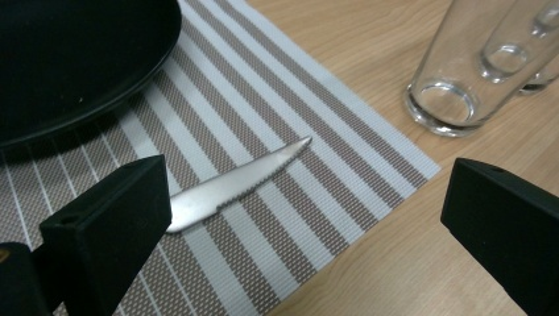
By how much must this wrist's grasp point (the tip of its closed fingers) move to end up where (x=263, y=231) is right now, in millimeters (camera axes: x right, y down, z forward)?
(-18, 31, 39)

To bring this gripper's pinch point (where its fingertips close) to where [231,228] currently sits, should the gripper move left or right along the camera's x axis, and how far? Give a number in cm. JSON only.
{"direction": "left", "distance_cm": 3.5}

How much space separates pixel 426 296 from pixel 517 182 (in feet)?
0.310

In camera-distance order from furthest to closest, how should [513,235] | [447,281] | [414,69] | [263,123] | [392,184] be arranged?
[414,69] > [263,123] > [392,184] > [447,281] > [513,235]

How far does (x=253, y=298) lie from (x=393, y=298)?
68 millimetres

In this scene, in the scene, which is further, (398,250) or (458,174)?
(398,250)

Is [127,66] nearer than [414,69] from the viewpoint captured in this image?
Yes

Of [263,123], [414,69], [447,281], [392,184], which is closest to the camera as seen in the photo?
[447,281]

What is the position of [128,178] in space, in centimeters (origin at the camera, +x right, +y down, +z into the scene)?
(-3.8, 0.5, 7.1)

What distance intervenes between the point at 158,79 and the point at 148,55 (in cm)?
1.7

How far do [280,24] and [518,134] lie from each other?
0.209 m

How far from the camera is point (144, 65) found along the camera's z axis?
19.3 centimetres

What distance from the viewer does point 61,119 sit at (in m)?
0.161

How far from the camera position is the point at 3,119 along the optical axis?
174 mm

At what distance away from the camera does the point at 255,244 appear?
0.486 feet

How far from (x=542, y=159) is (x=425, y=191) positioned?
0.308ft

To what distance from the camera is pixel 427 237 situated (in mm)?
157

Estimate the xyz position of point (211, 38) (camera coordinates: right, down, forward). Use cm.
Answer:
(-5.7, -10.1, 24.1)

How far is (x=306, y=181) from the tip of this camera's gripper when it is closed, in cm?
5.8

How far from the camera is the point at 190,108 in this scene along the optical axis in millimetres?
196

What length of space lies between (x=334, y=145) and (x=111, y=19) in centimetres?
21.2

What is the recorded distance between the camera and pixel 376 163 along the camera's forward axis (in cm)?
18.1

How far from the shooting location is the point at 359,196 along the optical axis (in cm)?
16.7

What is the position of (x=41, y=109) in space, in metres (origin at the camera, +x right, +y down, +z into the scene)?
(-0.150, -0.031, 0.179)

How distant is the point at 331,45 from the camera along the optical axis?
0.248 metres

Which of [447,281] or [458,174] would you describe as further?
[447,281]

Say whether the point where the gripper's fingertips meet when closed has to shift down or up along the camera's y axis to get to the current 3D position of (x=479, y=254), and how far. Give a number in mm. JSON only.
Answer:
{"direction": "down", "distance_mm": 19}
